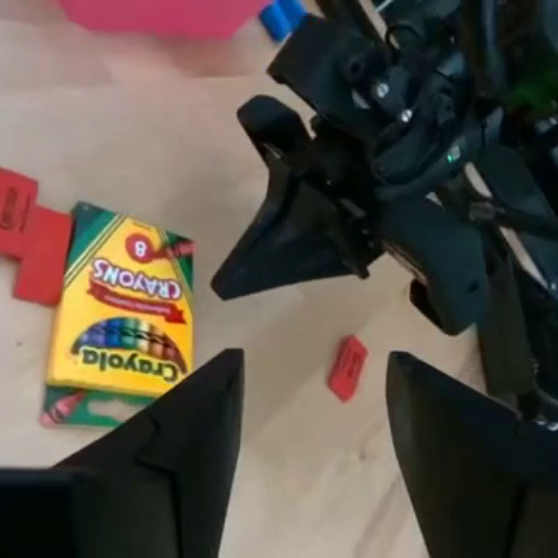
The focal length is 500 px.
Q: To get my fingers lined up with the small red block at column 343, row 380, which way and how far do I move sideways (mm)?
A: Right 43 mm.
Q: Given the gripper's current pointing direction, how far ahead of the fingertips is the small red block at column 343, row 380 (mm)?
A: 213 mm.
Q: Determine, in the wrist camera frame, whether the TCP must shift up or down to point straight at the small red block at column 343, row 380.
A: Down.
